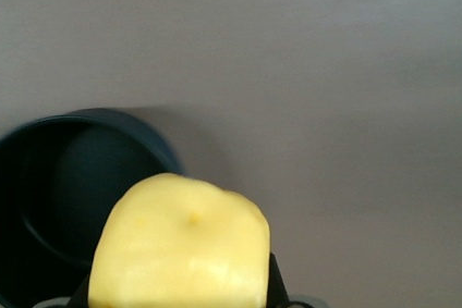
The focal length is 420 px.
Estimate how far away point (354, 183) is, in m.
0.40
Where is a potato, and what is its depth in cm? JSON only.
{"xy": [179, 282], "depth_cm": 11.5}
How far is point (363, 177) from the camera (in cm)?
39.8
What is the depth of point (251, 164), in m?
0.39
